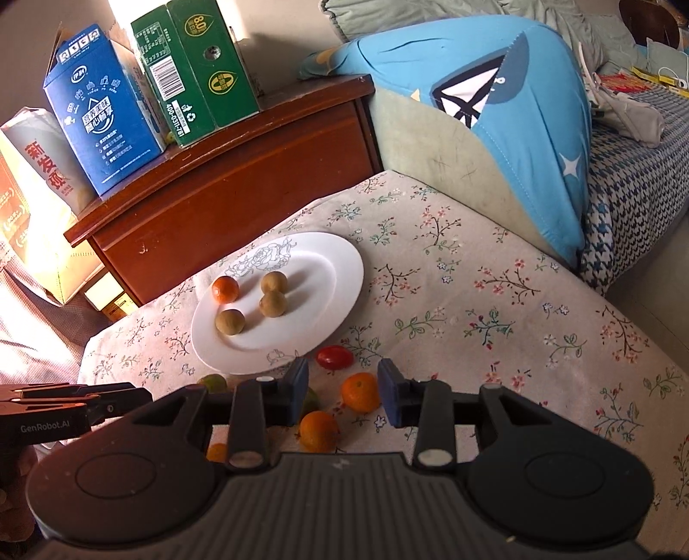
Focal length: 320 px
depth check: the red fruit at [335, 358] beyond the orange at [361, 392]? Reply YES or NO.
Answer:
YES
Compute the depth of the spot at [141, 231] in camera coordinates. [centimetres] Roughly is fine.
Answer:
Estimated at 39 cm.
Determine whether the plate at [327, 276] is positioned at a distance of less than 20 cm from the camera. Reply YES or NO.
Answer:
NO
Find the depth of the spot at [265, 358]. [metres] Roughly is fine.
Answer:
Roughly 0.28 m.
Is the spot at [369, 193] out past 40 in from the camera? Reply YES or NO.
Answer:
NO
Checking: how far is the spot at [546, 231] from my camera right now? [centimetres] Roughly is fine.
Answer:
It's roughly 25 cm from the lens.
